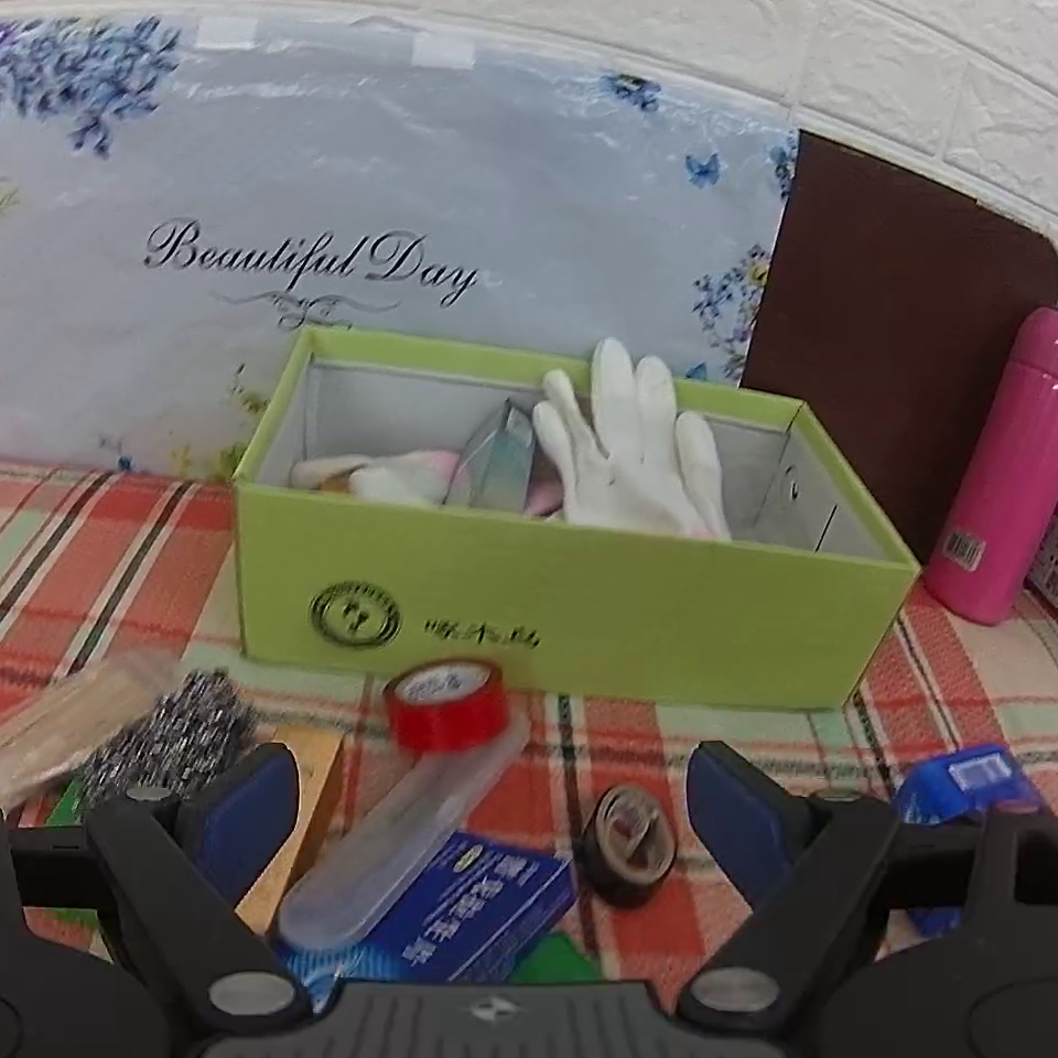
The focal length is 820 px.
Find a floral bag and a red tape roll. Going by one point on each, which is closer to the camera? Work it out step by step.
Floral bag: at (327, 251), depth ≈ 39.5 cm
Red tape roll: at (449, 703), depth ≈ 29.5 cm
Depths: 29.5 < 39.5
Answer: red tape roll
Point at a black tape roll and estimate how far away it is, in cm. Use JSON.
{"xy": [627, 841], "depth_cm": 27.5}
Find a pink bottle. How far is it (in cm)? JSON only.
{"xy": [1027, 461], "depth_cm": 41.2}
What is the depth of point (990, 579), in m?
0.438
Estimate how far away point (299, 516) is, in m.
0.292
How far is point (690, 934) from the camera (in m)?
0.265
